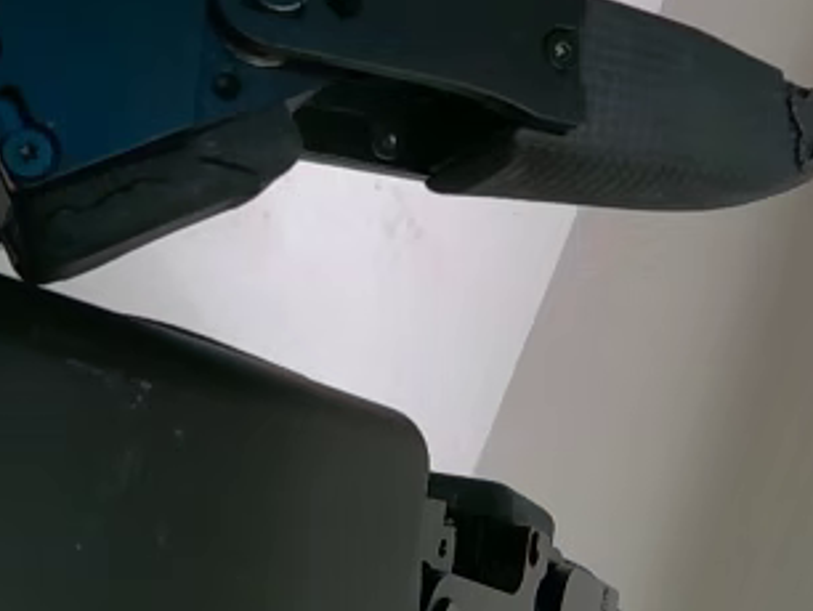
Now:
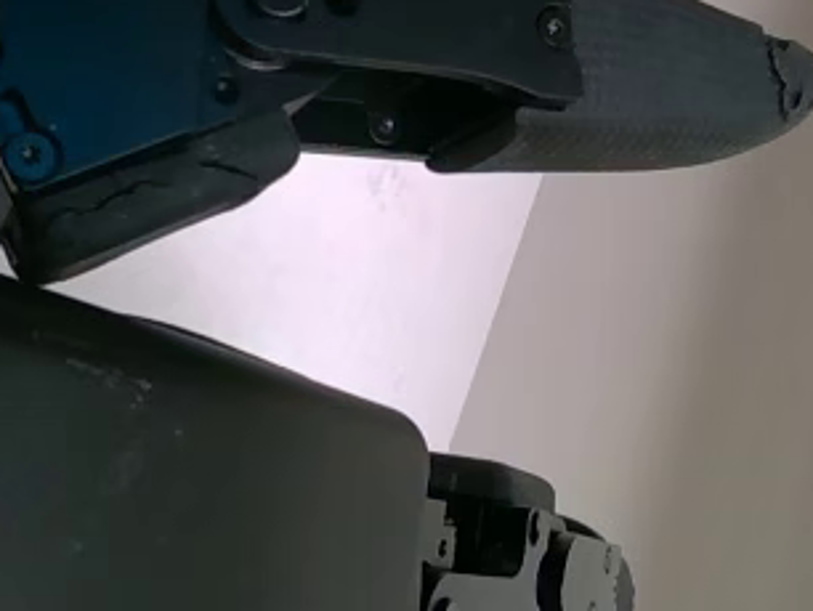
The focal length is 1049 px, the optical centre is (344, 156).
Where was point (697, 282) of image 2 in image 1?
[714, 380]
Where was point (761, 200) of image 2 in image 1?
[782, 301]
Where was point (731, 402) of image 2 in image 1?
[745, 505]
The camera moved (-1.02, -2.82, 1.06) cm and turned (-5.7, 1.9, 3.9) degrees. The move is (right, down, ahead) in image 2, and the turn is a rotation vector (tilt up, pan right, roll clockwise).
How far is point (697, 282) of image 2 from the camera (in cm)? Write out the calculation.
Same point in image 1: (714, 380)
Lens distortion: small
Corrected for the turn = (714, 380) rotated by (5.7, -1.9, -3.9) degrees = (681, 247)
Disparity in y = 247 - 282 = -35 px
Pixels from centre = 247 - 156 = 91 px
Depth = (focal length * move down - pixels from centre * move ahead) / disparity = (1049 * (-2.82) - 91 * 1.06) / (-35) = (-2958.18 - 96.46) / (-35) = -3054.64 / (-35) = 87.3 cm
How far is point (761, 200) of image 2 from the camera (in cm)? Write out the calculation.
Same point in image 1: (782, 301)
Lens distortion: small
Corrected for the turn = (782, 301) rotated by (5.7, -1.9, -3.9) degrees = (744, 166)
Disparity in y = 166 - 200 = -34 px
Pixels from centre = 166 - 156 = 10 px
Depth = (focal length * move down - pixels from centre * move ahead) / disparity = (1049 * (-2.82) - 10 * 1.06) / (-34) = (-2958.18 - 10.6) / (-34) = -2968.78 / (-34) = 87.3 cm
